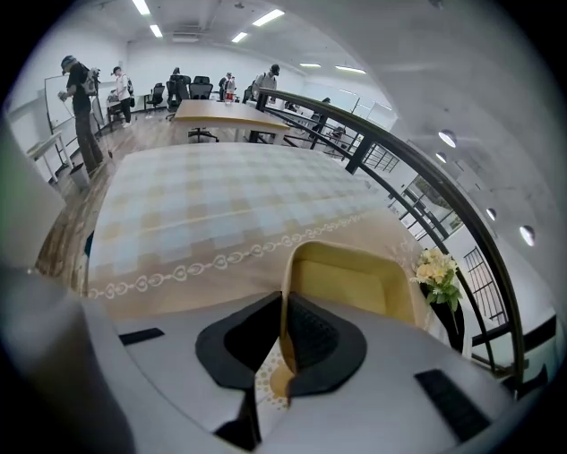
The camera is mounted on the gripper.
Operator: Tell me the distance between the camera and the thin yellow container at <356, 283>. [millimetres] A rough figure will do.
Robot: 151
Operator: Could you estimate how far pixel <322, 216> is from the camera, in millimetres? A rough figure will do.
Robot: 282
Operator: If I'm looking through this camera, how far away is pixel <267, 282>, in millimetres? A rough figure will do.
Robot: 163
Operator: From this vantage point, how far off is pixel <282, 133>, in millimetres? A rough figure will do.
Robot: 943
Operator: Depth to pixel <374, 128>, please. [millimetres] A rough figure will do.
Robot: 545
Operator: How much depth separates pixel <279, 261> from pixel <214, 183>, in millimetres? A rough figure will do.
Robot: 58
